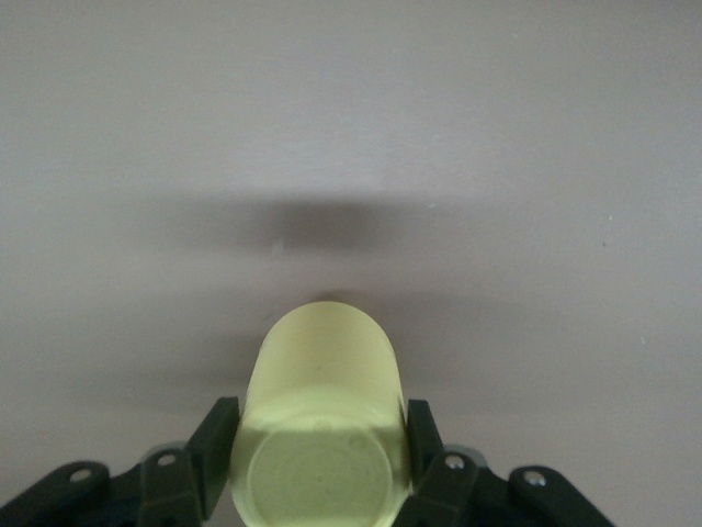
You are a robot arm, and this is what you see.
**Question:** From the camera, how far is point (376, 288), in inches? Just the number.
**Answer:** 10.2

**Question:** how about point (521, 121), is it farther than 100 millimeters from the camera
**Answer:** yes

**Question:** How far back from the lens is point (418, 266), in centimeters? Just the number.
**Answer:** 25.8

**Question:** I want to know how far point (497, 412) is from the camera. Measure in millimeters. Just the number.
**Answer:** 276

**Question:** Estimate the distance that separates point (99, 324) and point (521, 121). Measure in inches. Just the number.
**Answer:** 11.0

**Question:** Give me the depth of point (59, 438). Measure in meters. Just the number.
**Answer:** 0.264

